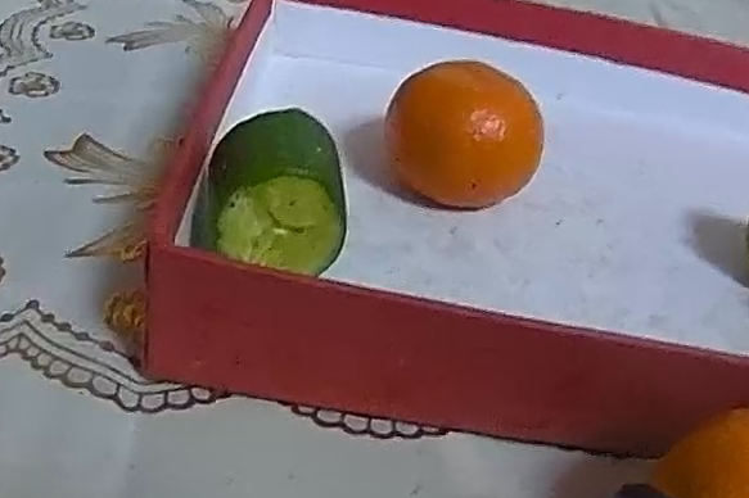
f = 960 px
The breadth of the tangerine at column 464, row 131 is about 1.7 inches.
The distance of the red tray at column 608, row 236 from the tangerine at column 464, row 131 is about 2.2 inches.
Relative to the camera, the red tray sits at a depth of 10.5 inches.
